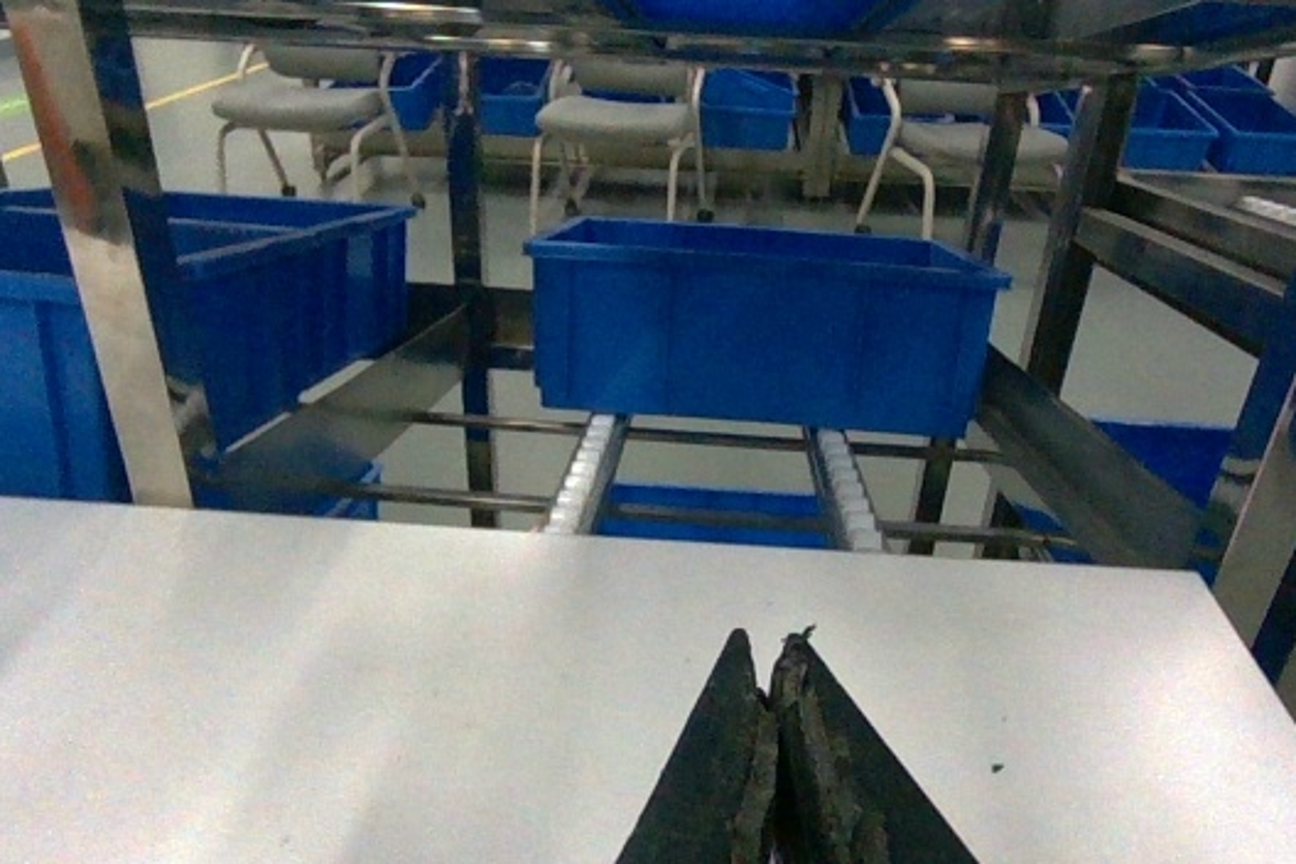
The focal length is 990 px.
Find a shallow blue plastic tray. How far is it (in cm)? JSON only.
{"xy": [683, 320], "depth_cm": 97.8}
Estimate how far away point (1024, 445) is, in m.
0.979
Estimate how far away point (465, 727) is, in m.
0.454
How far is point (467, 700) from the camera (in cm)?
46.8
